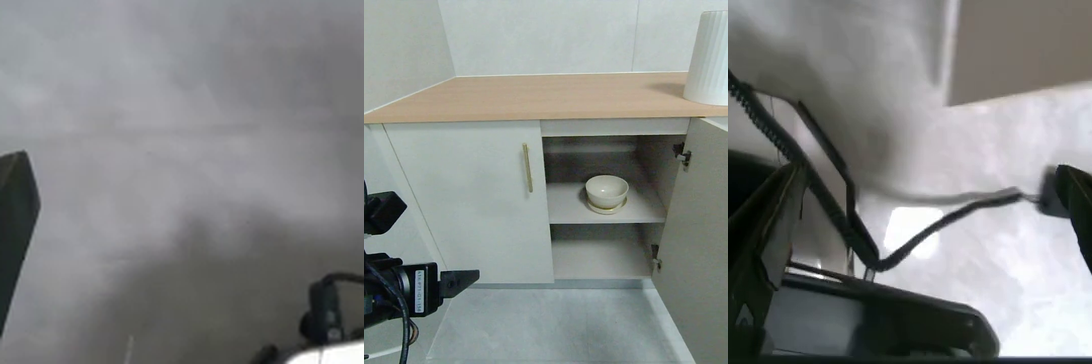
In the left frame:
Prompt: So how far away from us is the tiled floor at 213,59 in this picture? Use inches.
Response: The camera is 31.7 inches from the tiled floor at 213,59.

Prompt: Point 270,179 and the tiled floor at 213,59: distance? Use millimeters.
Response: Looks like 143 millimeters.

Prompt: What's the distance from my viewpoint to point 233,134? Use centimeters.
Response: That's 79.5 centimeters.

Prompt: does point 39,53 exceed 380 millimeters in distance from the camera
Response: yes

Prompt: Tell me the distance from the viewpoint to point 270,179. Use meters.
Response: It's about 0.792 meters away.

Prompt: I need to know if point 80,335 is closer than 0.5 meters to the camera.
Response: no

